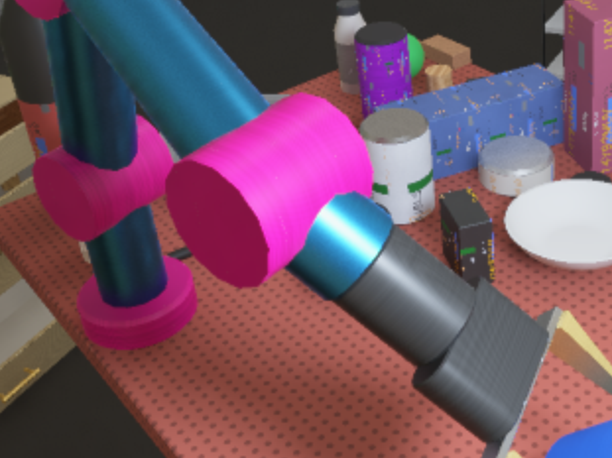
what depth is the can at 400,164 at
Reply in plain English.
1069 mm.

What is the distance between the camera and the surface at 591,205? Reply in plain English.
The depth is 1075 mm.

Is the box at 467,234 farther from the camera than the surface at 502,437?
yes

